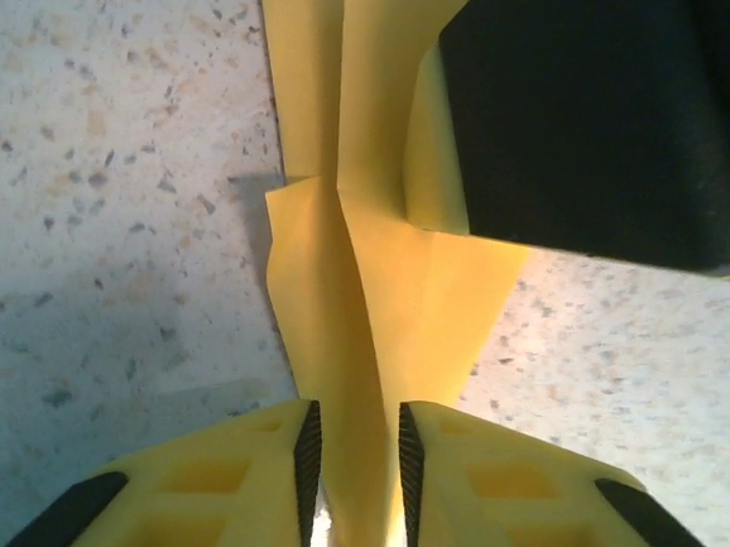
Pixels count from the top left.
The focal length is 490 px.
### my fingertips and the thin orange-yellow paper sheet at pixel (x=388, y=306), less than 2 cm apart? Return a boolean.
false

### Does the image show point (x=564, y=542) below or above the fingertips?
below

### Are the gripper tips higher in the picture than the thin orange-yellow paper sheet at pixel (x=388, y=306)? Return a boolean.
false

